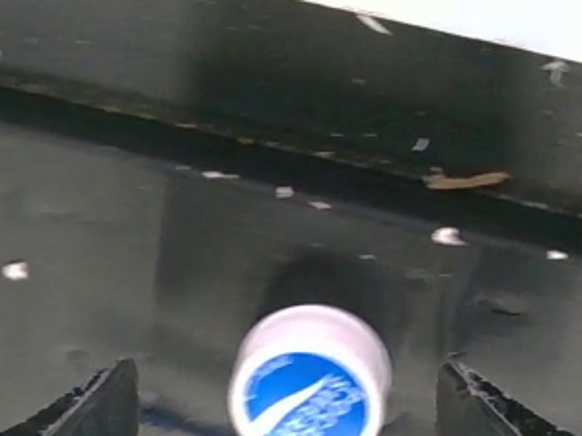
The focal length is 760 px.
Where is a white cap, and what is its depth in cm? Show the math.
Pixel: (312, 376)
Edges: (235, 372), (384, 402)
Span in the image = √((384 − 235)² + (402 − 372)²) = 152 px
Real span ≈ 2.8 cm
Depth = focal length × real span ÷ span in the image = 760 × 2.8 ÷ 152 = 14.0 cm
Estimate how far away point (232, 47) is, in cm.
13.7
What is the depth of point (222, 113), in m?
0.14
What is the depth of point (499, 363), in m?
0.15
